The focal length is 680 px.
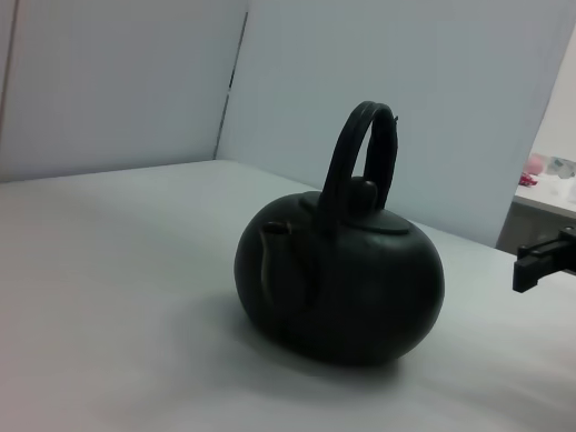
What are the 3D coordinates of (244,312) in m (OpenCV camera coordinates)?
(-0.030, 0.066, 0.460)

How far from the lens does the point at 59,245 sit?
49.7 cm

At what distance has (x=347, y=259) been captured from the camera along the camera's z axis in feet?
1.246

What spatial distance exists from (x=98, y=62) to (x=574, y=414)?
525 mm

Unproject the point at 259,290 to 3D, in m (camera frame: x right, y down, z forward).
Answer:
(-0.017, 0.044, 0.402)

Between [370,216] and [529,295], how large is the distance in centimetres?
33.0

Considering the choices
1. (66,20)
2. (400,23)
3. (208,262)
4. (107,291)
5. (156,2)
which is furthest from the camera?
(400,23)

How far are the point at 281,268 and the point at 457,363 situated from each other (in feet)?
0.573

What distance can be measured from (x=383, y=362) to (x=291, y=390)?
0.065m

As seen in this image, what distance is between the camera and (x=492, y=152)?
83.9 cm

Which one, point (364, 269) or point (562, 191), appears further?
point (562, 191)

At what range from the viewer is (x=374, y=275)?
38.1 cm

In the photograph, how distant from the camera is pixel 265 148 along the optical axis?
0.947m

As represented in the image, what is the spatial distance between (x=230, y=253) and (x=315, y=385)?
0.208m

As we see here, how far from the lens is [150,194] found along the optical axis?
0.696 m

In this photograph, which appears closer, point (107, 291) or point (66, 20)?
point (107, 291)

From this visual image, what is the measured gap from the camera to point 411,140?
87.0 cm

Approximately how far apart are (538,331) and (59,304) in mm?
386

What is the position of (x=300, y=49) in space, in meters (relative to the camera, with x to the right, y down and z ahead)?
(0.017, -0.222, 0.905)

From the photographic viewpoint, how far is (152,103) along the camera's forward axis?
788 mm

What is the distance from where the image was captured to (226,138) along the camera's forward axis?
38.03 inches

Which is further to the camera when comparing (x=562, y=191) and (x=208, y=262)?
(x=562, y=191)

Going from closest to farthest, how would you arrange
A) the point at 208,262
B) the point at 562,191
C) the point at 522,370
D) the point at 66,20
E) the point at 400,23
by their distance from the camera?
the point at 522,370, the point at 208,262, the point at 66,20, the point at 400,23, the point at 562,191
